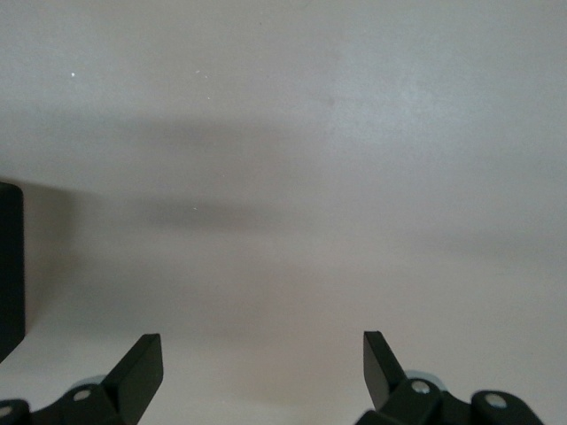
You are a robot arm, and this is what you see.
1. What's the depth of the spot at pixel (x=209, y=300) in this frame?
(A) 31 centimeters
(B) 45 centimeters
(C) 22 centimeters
(B)
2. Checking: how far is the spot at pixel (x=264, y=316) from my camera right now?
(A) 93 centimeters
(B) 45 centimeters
(B)
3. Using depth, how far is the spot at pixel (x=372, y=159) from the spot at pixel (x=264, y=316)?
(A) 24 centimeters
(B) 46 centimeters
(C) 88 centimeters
(A)
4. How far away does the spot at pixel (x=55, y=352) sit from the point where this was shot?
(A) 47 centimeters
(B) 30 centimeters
(A)
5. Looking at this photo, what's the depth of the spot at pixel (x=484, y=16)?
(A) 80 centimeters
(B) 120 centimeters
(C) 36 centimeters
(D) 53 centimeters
(C)
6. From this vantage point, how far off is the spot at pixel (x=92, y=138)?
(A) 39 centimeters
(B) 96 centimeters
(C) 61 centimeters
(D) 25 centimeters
(A)
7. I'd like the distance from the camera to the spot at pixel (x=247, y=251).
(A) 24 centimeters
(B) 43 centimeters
(B)
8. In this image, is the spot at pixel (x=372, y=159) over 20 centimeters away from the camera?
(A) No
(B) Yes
(B)
